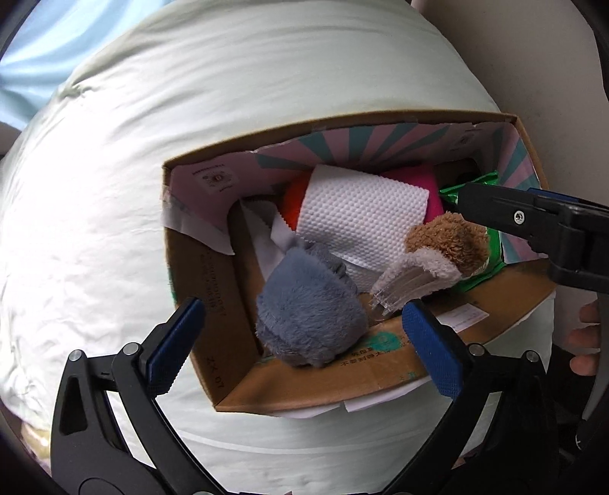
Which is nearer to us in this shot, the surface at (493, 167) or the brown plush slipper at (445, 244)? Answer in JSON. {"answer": "brown plush slipper at (445, 244)"}
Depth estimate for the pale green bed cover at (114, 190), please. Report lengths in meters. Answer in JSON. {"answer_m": 0.238}
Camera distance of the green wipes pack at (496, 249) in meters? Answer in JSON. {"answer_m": 0.150}
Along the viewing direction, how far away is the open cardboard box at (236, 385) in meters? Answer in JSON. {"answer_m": 0.139}
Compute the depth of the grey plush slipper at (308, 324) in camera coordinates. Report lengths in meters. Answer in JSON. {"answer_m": 0.129}
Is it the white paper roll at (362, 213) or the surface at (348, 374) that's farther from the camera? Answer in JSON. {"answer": "white paper roll at (362, 213)"}
